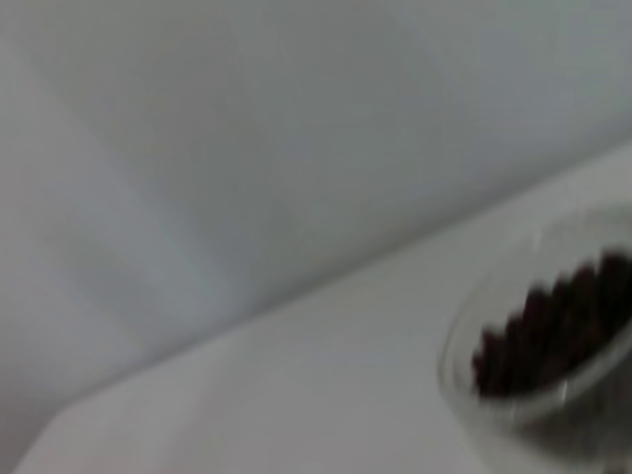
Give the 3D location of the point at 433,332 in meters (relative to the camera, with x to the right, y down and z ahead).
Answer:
(0.068, 0.055, 0.465)

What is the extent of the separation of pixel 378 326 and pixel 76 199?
321 mm

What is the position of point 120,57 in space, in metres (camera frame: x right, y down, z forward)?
(-0.139, -0.128, 0.579)

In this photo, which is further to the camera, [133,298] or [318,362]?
[133,298]

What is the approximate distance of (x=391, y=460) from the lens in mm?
405

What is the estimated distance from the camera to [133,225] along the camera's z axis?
27.59 inches

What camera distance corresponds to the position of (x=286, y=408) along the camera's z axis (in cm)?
53.3

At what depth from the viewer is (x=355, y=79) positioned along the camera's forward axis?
1.718 feet

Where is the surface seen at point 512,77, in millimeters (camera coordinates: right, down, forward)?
(118, -95, 486)

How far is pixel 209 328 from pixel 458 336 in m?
0.487

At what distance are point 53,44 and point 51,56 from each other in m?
0.012

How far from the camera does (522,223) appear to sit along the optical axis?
0.480 metres

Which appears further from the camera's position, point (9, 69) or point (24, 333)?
point (24, 333)

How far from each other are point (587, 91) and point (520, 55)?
44 millimetres

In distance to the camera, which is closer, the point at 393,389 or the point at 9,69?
the point at 393,389

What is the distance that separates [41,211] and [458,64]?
41.7 centimetres

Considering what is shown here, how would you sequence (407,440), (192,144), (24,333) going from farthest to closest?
(24,333)
(192,144)
(407,440)

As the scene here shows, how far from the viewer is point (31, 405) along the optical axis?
0.994 metres

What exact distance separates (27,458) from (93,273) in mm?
292

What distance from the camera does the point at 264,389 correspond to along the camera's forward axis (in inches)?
22.90

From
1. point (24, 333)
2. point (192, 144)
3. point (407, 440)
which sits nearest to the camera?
point (407, 440)

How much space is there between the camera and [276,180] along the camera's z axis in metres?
0.607

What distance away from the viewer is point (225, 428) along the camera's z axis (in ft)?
1.913
